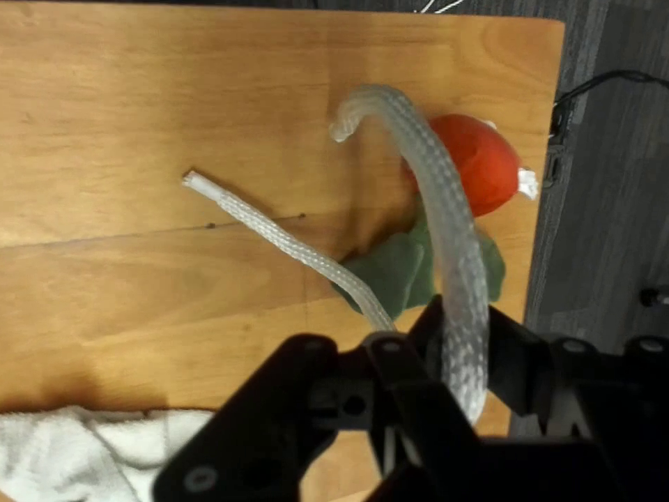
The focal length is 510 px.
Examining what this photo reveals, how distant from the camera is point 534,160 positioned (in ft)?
1.477

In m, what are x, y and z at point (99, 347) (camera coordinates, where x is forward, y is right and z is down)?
(0.386, -0.172, 0.071)

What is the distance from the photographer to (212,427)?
98 mm

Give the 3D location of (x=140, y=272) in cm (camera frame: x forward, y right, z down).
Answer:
(37.5, -13.9, 1.6)

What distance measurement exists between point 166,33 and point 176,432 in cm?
29.5

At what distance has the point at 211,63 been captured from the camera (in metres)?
0.338

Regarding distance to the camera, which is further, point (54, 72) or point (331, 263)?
point (331, 263)

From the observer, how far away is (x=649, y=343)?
0.395 ft

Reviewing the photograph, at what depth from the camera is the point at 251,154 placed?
36.8 cm

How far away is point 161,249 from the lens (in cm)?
37.3

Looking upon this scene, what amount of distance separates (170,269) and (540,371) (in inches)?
12.26

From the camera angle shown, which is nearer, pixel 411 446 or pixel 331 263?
pixel 411 446

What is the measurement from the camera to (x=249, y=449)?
3.60 inches

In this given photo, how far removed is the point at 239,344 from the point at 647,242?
6.843ft

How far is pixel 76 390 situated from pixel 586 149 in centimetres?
178.9

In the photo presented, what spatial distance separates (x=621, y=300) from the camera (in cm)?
209.1

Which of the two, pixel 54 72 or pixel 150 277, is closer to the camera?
pixel 54 72

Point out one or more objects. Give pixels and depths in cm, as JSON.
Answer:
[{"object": "round red plush toy", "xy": [482, 168], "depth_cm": 35.6}]
